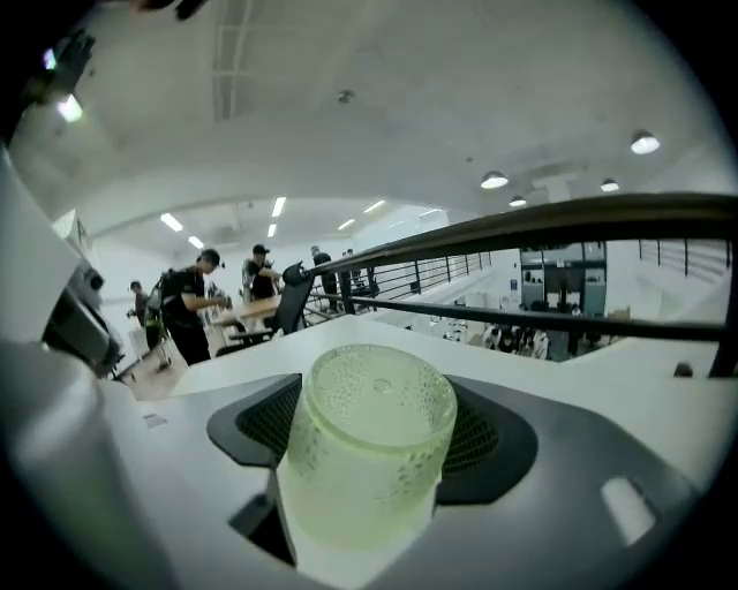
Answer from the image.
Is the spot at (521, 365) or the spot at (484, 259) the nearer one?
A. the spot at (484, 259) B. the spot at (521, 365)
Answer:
B.
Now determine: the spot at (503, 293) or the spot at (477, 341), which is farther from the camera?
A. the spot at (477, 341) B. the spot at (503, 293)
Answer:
B.
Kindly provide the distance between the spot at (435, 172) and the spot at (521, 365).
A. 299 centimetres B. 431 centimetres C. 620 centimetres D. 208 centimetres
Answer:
B.
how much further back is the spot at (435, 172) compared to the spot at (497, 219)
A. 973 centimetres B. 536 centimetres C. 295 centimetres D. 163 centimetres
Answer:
C.
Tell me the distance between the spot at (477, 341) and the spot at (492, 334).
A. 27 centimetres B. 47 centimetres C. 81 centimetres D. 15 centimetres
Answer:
B.
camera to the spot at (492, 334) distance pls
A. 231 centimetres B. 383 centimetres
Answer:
B.
